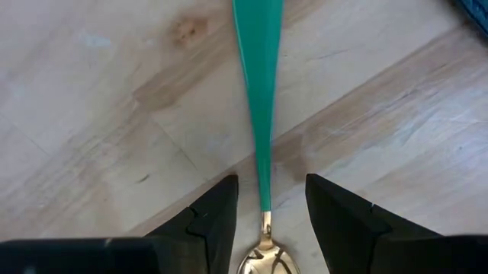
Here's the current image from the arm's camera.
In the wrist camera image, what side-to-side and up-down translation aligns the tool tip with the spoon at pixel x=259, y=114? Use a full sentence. Move 0.5 centimeters to the left and 3.0 centimeters up to align with the spoon at pixel x=259, y=114.
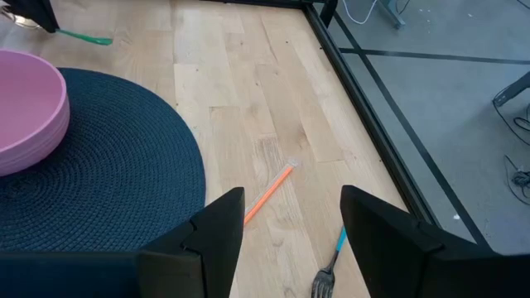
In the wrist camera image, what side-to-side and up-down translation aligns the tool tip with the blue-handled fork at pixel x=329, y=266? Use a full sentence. Move 6.2 centimeters to the right and 17.7 centimeters down to align with the blue-handled fork at pixel x=329, y=266.
